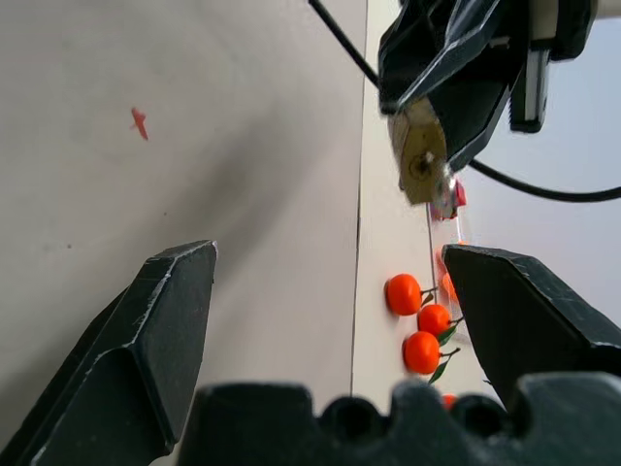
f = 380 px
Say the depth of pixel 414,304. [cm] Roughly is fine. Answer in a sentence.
Pixel 414,304 appears at a camera distance of 35 centimeters.
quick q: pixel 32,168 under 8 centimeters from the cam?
no
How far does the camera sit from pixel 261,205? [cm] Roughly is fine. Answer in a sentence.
Seen from the camera, pixel 261,205 lies at a depth of 22 centimeters.
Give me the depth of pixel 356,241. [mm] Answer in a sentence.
Relative to the camera, pixel 356,241 sits at a depth of 330 millimeters.
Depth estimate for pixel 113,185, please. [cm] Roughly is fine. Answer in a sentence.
From where the picture was taken, pixel 113,185 is about 14 centimeters away.
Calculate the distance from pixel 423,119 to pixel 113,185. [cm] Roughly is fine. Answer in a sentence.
The vector from pixel 423,119 to pixel 113,185 has a length of 11 centimeters.
